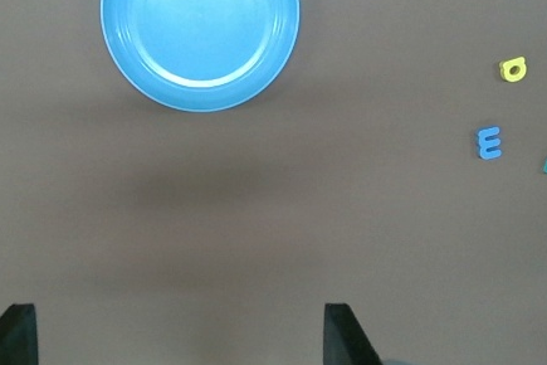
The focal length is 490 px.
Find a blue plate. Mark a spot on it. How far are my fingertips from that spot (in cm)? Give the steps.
Where the fingertips would meet: at (182, 314), depth ~ 16.4 cm
Blue plate: at (199, 14), depth ~ 50.1 cm
Ahead = object depth - fingertip depth = 50.1 - 16.4 = 33.7 cm
Right of the fingertips ~ -0.3 cm
Down from the fingertips ~ -18.1 cm
Distance = sqrt(ahead**2 + right**2 + down**2) = sqrt(33.7**2 + (-0.3)**2 + (-18.1)**2) = 38.3 cm
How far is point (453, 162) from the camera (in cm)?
55.7
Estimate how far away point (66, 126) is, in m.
0.536
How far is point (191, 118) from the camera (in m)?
0.536
